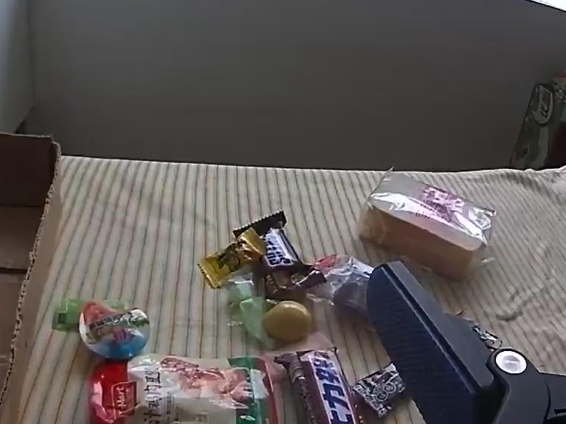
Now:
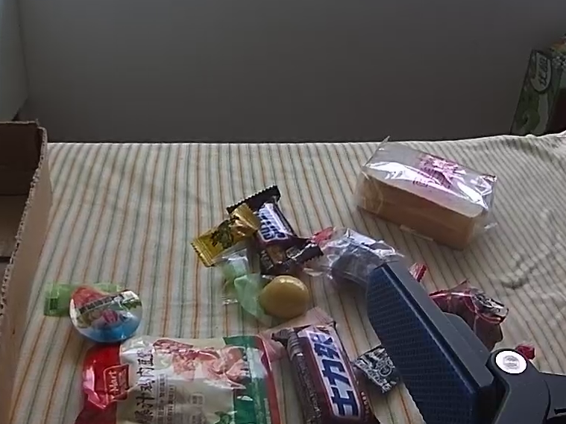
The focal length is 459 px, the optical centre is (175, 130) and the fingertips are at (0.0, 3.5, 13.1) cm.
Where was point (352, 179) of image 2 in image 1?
[356, 208]
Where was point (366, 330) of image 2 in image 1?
[364, 355]
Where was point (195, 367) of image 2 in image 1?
[200, 386]
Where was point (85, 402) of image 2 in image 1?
[93, 416]
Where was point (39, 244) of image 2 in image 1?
[49, 258]
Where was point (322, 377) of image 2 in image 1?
[323, 400]
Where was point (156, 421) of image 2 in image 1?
out of view
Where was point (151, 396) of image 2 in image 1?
[158, 412]
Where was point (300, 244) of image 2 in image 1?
[304, 270]
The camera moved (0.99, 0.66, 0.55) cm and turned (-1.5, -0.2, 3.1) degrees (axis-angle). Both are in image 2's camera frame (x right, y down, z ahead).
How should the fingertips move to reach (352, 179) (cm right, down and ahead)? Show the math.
Same point in image 1: (356, 208)
Lens distortion: too large to triangulate
Depth by eye ≈ 34.5 cm
Right of the camera ≈ 14.1 cm
Down from the camera ≈ 3.9 cm
From the fingertips = (right, down, depth) - fingertips = (14.1, 3.9, 34.5) - (0.0, 3.5, 13.1) = (14.1, 0.4, 21.4) cm
Between the fingers? no
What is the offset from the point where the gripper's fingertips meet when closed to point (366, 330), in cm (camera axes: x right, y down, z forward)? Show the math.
Same point in image 1: (364, 355)
Lens distortion: too large to triangulate
Depth by eye ≈ 21.6 cm
Right of the camera ≈ 10.3 cm
Down from the camera ≈ 10.8 cm
From the fingertips = (right, down, depth) - fingertips = (10.3, 10.8, 21.6) - (0.0, 3.5, 13.1) = (10.3, 7.3, 8.5) cm
Between the fingers? no
